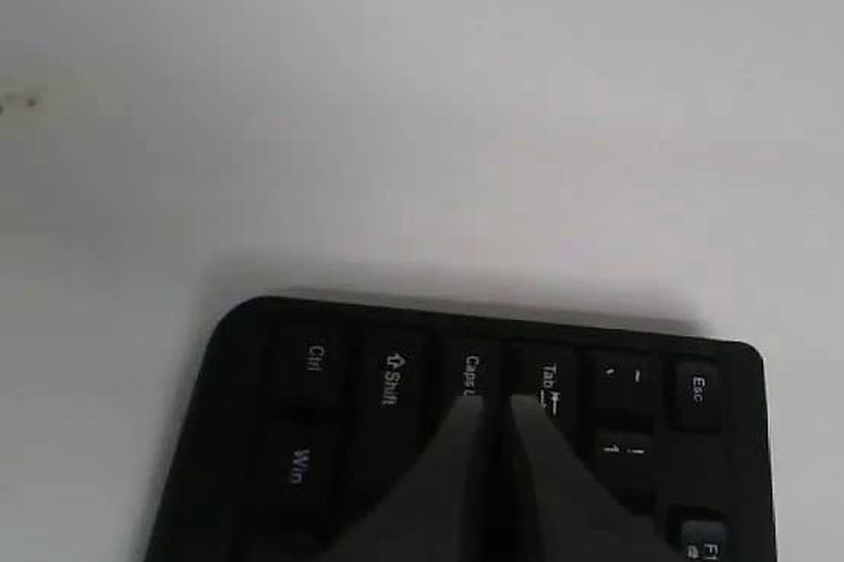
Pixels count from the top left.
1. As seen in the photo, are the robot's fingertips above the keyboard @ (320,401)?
no
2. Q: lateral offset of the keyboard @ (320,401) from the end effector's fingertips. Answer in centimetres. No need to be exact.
left by 4 cm
